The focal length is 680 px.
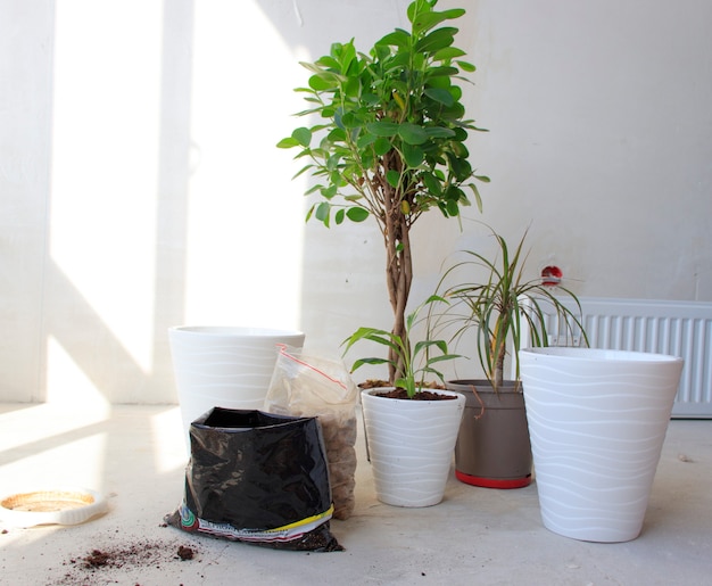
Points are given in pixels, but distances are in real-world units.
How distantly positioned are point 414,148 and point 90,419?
1447 millimetres

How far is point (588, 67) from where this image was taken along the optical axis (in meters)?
2.87

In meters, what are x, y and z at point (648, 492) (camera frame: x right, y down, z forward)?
(0.55, 0.37, 1.28)

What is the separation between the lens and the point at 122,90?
101 inches

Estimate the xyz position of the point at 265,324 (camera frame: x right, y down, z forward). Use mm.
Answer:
(-349, 123, 2637)

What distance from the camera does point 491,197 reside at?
9.21 feet

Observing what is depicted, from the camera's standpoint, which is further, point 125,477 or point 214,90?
point 214,90

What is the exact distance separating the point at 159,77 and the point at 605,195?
187 cm

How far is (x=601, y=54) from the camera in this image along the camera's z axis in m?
2.88

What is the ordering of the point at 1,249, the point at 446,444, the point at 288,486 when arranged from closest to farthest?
the point at 288,486
the point at 446,444
the point at 1,249

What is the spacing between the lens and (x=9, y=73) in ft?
8.20

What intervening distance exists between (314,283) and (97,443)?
3.39ft

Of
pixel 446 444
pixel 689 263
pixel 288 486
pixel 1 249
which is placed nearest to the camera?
pixel 288 486

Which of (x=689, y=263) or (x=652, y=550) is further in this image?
(x=689, y=263)

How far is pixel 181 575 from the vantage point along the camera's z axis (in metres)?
1.05

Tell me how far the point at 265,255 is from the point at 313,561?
1.65m

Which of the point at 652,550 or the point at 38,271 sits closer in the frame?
the point at 652,550

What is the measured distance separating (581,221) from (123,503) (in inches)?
85.9

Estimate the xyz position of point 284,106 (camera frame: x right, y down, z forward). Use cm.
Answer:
(-28, -72, 264)

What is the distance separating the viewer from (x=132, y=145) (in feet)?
8.43

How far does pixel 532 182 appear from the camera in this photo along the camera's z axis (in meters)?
2.84

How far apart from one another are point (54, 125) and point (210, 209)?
2.12ft

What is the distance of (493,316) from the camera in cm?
280
